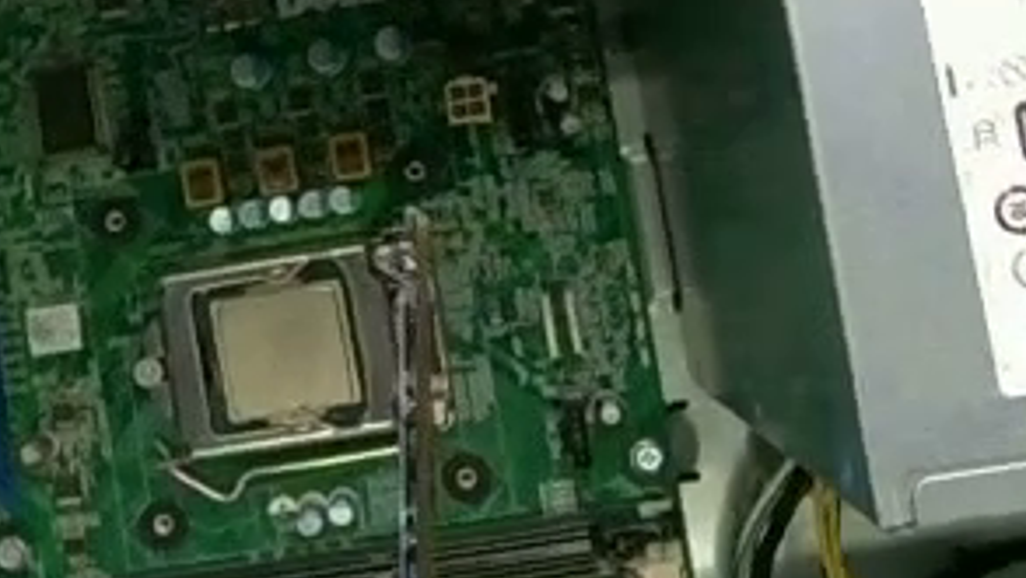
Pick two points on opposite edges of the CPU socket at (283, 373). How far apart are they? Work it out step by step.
Real span ≈ 4.4 cm
Opposite edges: (269, 259), (292, 444)
Apparent span = √((292 − 269)² + (444 − 259)²) = 186 px
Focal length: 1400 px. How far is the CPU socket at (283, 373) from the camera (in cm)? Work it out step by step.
Distance from the camera = focal length × real span / apparent span = 1400 × 4.4 / 186 = 33.1 cm
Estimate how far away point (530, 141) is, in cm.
33.6
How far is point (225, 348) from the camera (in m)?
0.335
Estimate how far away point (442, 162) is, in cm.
33.8
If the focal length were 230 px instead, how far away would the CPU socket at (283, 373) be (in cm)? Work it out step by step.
Distance from the camera = focal length × real span / apparent span = 230 × 4.4 / 186 = 5.4 cm
